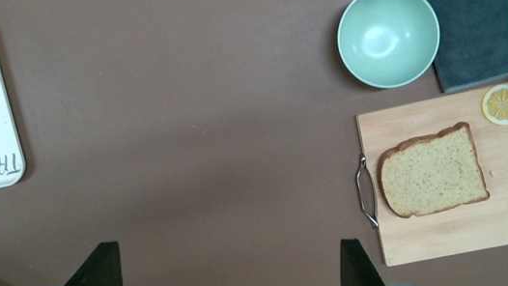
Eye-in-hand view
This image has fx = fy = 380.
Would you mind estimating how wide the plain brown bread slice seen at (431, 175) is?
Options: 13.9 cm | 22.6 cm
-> 13.9 cm
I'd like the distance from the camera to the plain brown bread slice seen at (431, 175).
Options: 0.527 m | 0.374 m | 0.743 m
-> 0.527 m
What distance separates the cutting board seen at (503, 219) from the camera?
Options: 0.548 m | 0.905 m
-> 0.548 m
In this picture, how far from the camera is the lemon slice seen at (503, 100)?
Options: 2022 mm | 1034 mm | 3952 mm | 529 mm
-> 529 mm
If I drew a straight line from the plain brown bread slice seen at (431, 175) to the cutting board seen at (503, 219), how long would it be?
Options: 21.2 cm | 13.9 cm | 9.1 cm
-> 13.9 cm
